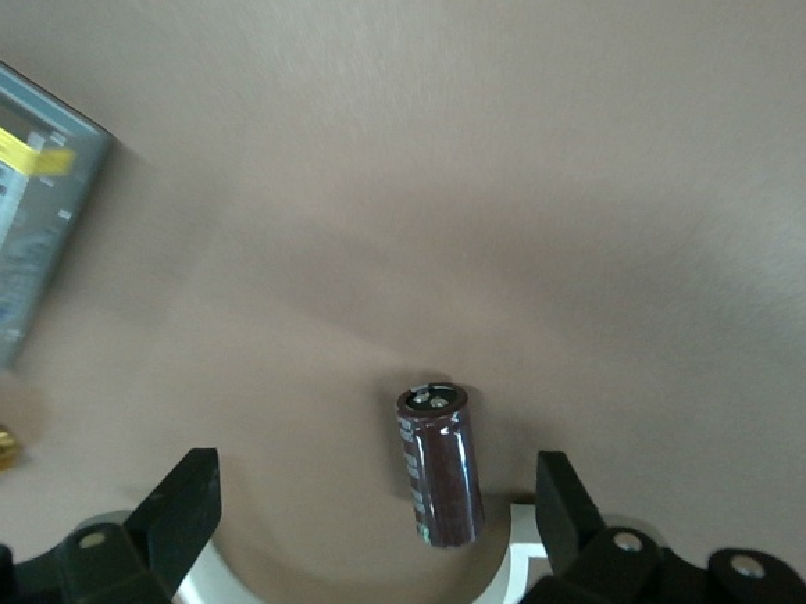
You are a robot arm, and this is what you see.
Q1. Is the closest approach of the TCP's axis to the dark brown electrolytic capacitor at (441,463) within 1.5 cm? (Y/N)
A1. N

Q2. Tell me whether the grey box at (11,236) is left or right of the end effector.
A2. left

Q3. Along the approach axis only, how far from the fingertips to the dark brown electrolytic capacitor at (441,463)?
A3. 4.7 cm

Q4. Given the gripper's current pointing direction, how far ahead of the fingertips is the grey box at (11,236)?
A4. 4.3 cm

